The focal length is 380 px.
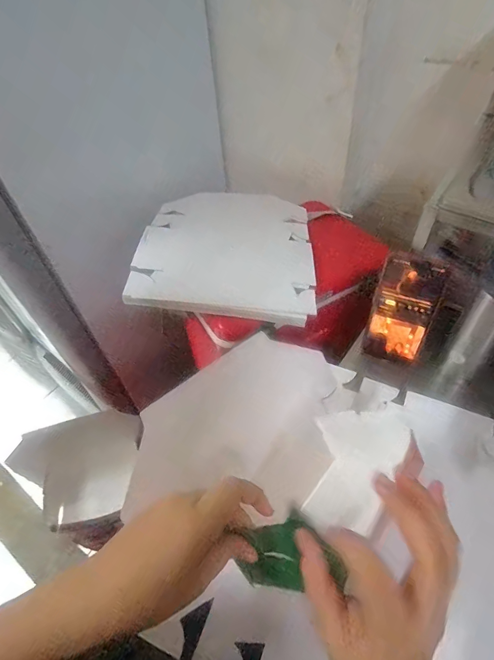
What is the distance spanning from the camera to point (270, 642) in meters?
0.359

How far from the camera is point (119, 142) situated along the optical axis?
848 mm

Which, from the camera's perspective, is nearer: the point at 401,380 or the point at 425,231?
the point at 425,231

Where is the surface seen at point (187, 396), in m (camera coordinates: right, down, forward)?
(-0.059, 0.066, 0.379)

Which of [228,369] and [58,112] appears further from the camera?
[58,112]

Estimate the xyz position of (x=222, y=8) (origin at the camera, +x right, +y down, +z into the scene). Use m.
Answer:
(-0.045, -0.586, 0.693)

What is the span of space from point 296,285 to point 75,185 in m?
0.524

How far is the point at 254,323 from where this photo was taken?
2.042ft

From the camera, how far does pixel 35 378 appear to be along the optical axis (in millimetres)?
1620

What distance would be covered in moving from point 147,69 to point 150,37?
56 mm

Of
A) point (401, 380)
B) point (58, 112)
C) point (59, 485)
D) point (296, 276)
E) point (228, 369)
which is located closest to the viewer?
point (228, 369)

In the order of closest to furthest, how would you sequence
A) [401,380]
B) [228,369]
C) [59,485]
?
[228,369]
[401,380]
[59,485]

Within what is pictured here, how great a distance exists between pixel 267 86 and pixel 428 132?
1.063 feet

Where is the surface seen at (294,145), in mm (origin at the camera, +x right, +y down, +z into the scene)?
(98, -381, 784)

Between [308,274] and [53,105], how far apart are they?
1.835 feet

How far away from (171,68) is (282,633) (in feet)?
3.359

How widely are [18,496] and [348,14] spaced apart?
5.170 feet

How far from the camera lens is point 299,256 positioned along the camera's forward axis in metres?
0.670

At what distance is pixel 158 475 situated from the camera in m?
0.345

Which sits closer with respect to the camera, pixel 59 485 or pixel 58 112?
pixel 58 112

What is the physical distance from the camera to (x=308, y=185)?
0.813 meters

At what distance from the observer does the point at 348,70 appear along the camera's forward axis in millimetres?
650

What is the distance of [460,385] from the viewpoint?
0.536 m
